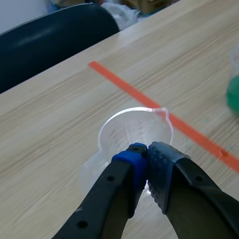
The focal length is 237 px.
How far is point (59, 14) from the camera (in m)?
0.594
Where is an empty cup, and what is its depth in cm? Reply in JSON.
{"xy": [136, 129], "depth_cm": 33.5}
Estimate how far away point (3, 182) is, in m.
0.376
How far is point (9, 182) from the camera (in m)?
0.376
